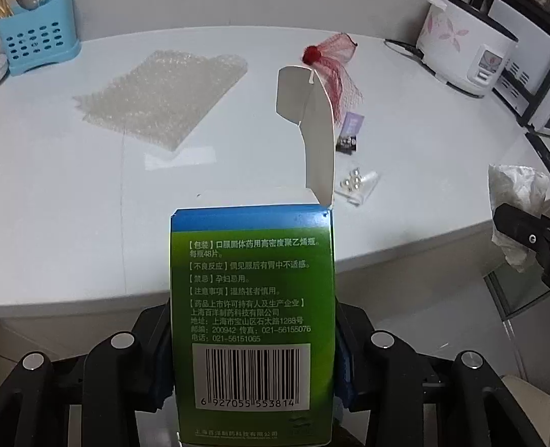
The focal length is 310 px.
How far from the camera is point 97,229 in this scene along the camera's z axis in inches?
10.79

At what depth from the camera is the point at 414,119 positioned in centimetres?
47.9

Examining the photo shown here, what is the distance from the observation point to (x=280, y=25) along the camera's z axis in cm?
60.2

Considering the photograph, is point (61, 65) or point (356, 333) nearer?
point (356, 333)

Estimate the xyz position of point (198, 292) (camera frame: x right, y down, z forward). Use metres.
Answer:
(-0.021, 0.019, 0.084)

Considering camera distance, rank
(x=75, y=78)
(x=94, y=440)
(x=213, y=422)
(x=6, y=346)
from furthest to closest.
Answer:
(x=75, y=78) > (x=6, y=346) > (x=213, y=422) > (x=94, y=440)

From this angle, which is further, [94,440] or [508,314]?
[508,314]

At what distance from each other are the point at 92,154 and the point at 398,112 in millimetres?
470

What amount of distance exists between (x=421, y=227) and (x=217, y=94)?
0.332m

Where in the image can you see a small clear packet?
(355, 185)

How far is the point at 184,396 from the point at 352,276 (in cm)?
36.4

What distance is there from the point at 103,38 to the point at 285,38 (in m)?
0.389

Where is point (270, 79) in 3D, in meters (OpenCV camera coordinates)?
(-0.005, -0.232, 0.466)

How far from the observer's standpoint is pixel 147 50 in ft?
1.559

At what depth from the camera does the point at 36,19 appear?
33.6cm

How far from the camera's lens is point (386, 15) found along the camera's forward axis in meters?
0.626

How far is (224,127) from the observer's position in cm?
38.1

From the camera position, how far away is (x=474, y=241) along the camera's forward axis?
0.484 m

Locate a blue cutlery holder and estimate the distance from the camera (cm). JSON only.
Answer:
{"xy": [39, 38], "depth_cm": 37.2}
